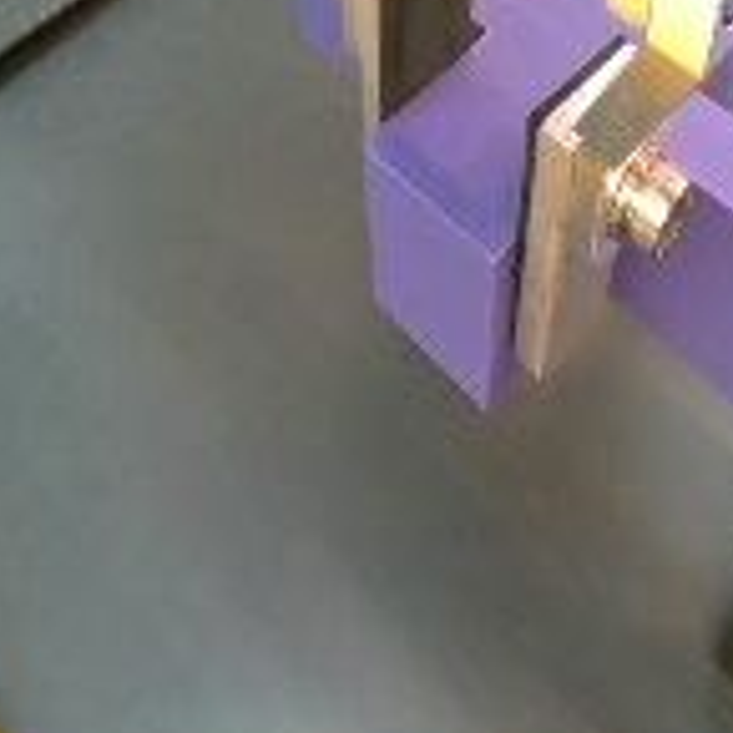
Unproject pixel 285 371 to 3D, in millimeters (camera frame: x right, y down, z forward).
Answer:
(-22, 1, 227)

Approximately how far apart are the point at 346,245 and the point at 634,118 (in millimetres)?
138

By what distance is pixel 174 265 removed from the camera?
0.249m

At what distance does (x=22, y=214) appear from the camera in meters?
0.264

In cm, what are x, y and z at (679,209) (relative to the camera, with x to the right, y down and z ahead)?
(4.8, -1.8, 11.9)

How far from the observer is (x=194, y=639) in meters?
0.193

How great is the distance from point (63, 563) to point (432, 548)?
94mm

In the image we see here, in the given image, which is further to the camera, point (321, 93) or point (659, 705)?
point (321, 93)

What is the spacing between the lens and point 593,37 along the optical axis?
16.1cm

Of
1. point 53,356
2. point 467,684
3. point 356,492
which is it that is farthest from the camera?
point 53,356

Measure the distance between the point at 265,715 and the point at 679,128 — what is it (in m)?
0.130

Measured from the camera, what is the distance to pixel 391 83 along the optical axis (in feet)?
0.492

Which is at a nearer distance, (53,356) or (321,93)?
(53,356)

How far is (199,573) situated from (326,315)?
0.221ft

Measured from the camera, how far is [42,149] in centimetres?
27.8

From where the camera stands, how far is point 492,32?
164 mm

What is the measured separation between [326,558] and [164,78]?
15.8 centimetres

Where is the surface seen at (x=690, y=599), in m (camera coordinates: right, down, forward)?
(0.079, 0.042, 0.185)

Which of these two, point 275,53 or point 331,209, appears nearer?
point 331,209

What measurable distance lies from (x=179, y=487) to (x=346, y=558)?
0.048 meters

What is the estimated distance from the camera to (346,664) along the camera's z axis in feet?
0.610

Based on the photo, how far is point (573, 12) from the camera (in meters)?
0.165

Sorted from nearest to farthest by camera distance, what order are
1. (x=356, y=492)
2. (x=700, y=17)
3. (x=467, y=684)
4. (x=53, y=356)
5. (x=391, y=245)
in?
(x=700, y=17) < (x=391, y=245) < (x=467, y=684) < (x=356, y=492) < (x=53, y=356)
